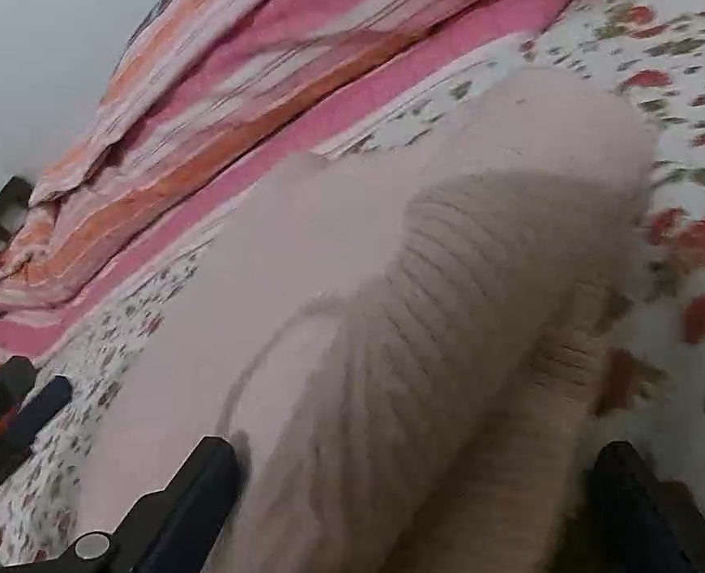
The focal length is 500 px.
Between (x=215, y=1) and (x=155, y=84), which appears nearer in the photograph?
(x=215, y=1)

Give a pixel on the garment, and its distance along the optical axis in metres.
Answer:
(406, 327), 0.089 metres

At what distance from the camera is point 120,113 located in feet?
1.712

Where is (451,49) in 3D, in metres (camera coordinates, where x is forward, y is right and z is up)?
(0.348, 0.071, 0.183)

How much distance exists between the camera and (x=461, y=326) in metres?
0.089

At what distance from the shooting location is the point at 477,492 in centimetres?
9.0

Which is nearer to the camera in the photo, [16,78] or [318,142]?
[318,142]

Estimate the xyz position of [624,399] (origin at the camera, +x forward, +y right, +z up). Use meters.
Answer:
(0.103, 0.064, -0.026)

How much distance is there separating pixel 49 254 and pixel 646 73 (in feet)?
3.011

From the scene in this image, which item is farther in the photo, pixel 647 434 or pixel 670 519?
pixel 647 434

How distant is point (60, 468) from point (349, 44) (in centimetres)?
45.4

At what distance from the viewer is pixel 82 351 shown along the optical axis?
23.75 inches

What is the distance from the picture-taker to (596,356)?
96 millimetres

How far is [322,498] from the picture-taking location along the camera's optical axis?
84 millimetres

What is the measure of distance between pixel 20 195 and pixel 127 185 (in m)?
0.946

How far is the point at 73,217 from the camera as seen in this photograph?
26.94 inches

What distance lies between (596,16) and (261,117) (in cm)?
32.6

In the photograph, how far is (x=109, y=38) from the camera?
2.596 feet
